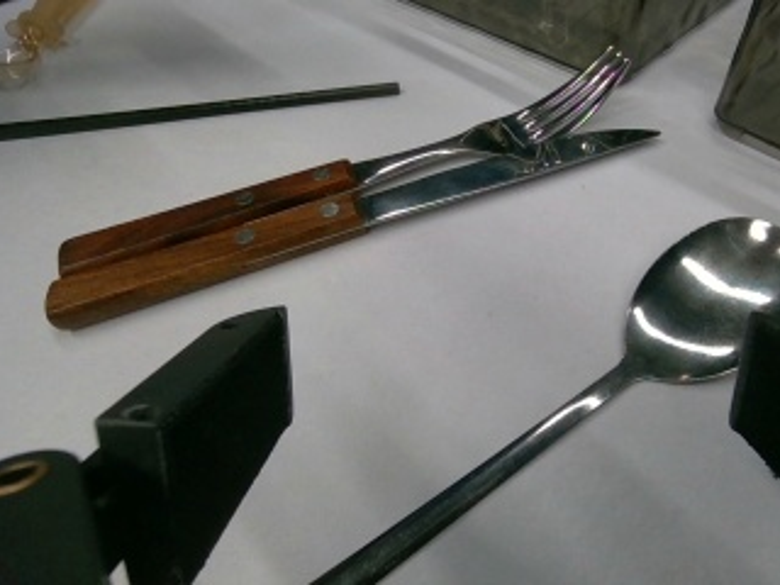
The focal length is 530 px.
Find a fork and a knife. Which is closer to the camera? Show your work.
Fork: pixel (549, 118), depth ~ 19.3 cm
Knife: pixel (101, 293), depth ~ 15.5 cm
Compare the depths: 15.5 < 19.3
Closer to the camera: knife
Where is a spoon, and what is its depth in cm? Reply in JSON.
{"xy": [732, 274], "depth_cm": 13.2}
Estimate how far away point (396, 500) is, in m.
0.12
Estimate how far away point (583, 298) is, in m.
0.15
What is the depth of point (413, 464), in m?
0.13
